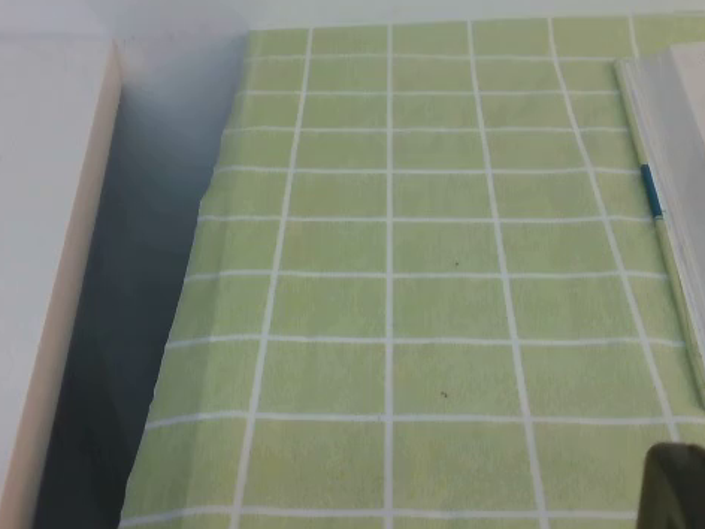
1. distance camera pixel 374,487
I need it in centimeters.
30.2 cm.
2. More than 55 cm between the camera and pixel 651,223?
No.
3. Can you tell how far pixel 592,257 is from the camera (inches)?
15.5 in.
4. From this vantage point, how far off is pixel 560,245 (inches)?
15.8 in.
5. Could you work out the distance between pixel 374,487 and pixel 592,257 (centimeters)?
15.4 cm.
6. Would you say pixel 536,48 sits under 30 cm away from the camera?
No.
